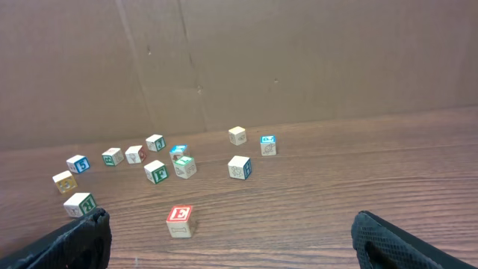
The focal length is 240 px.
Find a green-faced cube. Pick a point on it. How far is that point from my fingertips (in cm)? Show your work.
Where the fingertips would meet: at (236, 222), depth ≈ 9.5 cm
Green-faced cube: at (154, 168), depth ≈ 45.6 cm
Ahead = object depth − fingertip depth = 45.6 − 9.5 = 36.1 cm
Right of the fingertips ≈ -15.4 cm
Down from the fingertips ≈ 3.1 cm
Straight-line distance = √(ahead² + right² + down²) = √(36.1² + (-15.4)² + 3.1²) = 39.4 cm
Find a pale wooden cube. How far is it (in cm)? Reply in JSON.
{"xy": [80, 204], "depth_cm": 39.0}
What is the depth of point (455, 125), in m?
0.488
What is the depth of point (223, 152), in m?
0.536
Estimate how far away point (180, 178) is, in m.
0.468
